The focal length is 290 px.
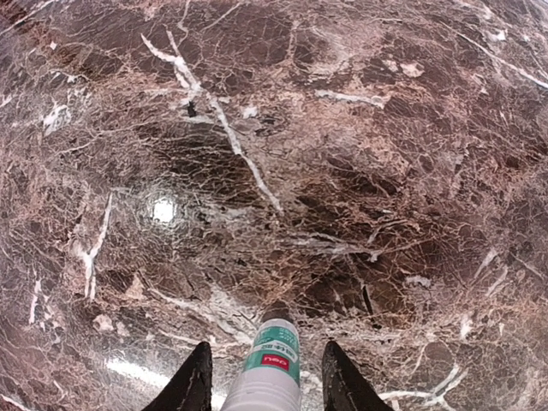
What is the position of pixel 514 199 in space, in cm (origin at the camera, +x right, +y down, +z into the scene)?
(16.1, -0.4, 14.3)

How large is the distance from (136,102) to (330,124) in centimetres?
12.6

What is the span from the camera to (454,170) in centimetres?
15.0

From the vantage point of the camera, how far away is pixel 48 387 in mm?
156

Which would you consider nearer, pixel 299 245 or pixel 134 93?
pixel 299 245

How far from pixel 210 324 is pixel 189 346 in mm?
20

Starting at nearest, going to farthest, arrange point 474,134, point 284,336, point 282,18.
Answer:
point 284,336
point 474,134
point 282,18

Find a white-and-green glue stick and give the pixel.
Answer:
(273,364)

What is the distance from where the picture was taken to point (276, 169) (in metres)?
0.16

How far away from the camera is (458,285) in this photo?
0.464 feet

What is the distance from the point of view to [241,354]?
149 mm

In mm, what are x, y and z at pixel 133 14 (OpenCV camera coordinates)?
(-108, -156, 188)

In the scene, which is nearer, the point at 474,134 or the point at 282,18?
the point at 474,134

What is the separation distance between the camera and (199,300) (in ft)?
0.51

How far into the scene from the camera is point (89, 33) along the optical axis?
0.627 ft

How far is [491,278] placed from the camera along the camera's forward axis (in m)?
0.14

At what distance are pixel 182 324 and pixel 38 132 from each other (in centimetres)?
18.8

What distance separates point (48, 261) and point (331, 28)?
0.834 feet
